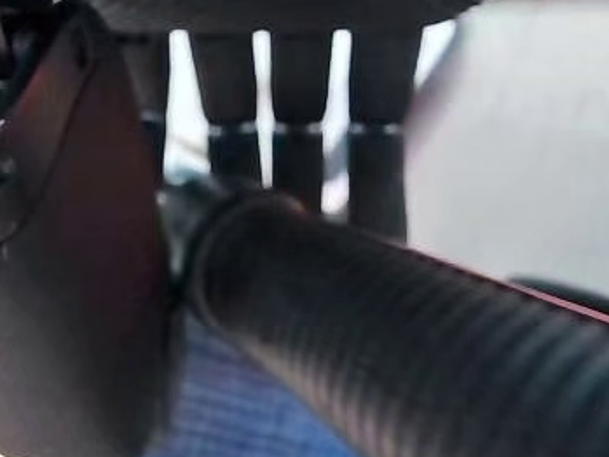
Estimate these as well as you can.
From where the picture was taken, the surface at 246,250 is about 0.093 m away.
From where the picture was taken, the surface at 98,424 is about 0.084 m away.
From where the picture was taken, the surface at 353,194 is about 0.135 m away.
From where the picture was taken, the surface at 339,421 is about 0.076 m away.
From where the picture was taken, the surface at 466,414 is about 0.065 m away.
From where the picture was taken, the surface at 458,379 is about 0.067 m away.
